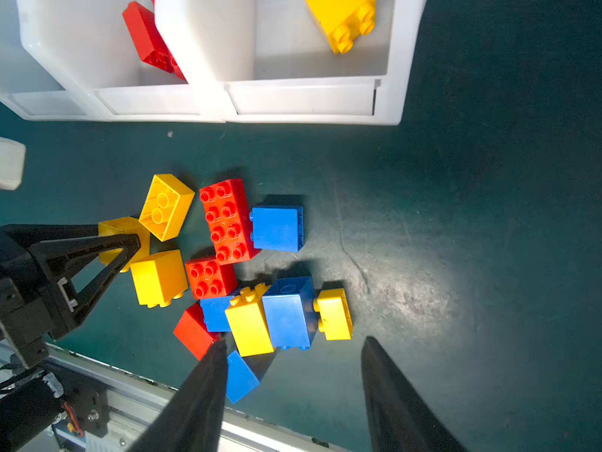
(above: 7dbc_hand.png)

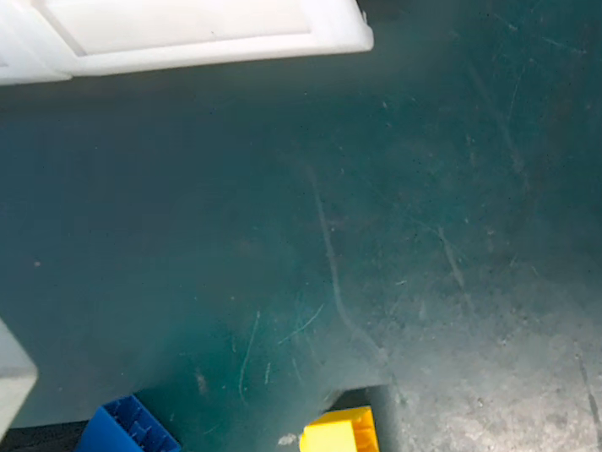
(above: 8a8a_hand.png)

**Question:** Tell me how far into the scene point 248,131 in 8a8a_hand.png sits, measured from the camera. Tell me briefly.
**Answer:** 24.2cm from the camera.

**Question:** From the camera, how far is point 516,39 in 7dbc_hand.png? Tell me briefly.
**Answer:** That's 15.0cm.

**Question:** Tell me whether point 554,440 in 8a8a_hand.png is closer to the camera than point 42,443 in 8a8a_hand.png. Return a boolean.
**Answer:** true

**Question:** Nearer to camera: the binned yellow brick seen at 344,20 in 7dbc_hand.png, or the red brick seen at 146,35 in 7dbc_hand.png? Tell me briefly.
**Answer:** Pretty sure it's the binned yellow brick.

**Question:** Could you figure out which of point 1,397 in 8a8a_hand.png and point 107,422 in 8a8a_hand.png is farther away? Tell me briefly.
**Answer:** Point 107,422 in 8a8a_hand.png sits farther back.

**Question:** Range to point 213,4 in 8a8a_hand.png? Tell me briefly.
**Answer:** Maybe 19.8cm.

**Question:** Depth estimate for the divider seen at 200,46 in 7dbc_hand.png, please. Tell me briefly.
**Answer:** Depth: 13.6cm.

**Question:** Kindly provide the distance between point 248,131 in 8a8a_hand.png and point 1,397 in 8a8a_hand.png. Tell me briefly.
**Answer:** Straight line: 11.3cm.

